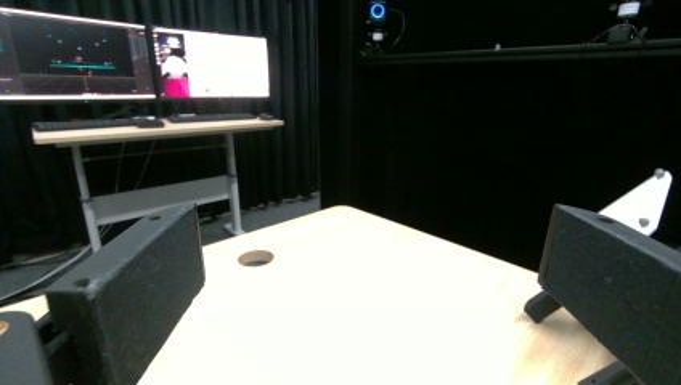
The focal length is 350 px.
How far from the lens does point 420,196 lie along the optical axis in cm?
165.5

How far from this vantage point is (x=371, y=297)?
404 millimetres

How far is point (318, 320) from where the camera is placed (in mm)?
366

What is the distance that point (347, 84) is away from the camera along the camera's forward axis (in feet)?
5.36

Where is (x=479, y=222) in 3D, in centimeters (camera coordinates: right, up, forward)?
(56.1, -11.9, 140.6)

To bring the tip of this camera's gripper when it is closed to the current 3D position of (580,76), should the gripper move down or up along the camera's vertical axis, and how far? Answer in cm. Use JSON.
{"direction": "up", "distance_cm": 35.7}

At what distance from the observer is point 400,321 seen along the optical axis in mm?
365

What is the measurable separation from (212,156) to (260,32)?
0.91 m

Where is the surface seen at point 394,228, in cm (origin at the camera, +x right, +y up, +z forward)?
(9.2, -6.1, 59.5)

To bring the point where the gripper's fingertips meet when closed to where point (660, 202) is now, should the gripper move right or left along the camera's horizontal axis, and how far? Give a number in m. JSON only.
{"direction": "right", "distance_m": 0.245}

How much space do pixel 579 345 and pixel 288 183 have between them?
2539 millimetres

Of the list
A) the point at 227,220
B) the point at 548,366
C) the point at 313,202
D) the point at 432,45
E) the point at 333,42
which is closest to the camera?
the point at 548,366

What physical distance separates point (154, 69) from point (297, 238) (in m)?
1.63

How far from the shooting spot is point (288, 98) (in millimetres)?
2602

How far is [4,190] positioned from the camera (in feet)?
5.58

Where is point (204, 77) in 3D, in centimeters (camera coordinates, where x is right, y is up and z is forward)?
(-74.5, 63.1, 190.7)

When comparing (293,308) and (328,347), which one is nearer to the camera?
(328,347)

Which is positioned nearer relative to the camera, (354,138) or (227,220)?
(354,138)

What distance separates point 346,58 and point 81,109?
1343mm

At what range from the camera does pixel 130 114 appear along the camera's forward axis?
184.6cm

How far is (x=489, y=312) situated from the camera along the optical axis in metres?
0.38

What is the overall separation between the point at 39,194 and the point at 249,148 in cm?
119.5

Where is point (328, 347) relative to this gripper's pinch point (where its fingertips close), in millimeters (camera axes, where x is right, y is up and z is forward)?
(-21, -138, 214)

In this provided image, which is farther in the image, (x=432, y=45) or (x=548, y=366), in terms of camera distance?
(x=432, y=45)

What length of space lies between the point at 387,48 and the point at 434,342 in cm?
148.2

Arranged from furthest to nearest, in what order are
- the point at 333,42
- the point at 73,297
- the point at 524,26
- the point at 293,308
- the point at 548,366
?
the point at 333,42 > the point at 524,26 > the point at 293,308 > the point at 548,366 > the point at 73,297

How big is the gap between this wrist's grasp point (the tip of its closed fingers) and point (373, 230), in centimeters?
48.2
